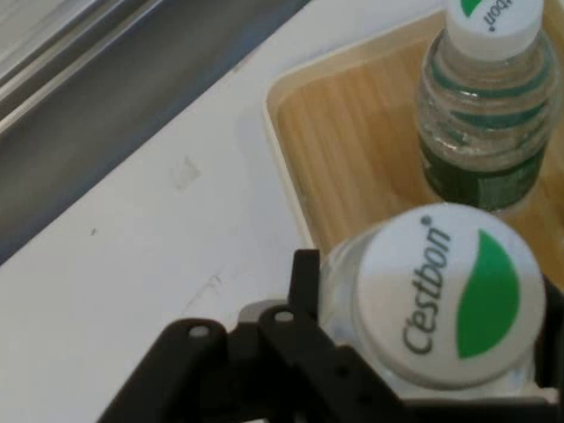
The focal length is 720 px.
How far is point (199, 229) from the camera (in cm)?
45.4
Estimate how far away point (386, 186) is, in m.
0.432
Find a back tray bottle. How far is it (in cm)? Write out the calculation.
Location: (489, 101)
Edge pixels: (422, 74), (560, 99)
Size in the image = √((560 − 422)² + (99 − 74)²) = 140 px
Physical size ≈ 5.5 cm
Depth = focal length × physical size ÷ size in the image = 720 × 5.5 ÷ 140 = 28.3 cm
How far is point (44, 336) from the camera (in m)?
0.455
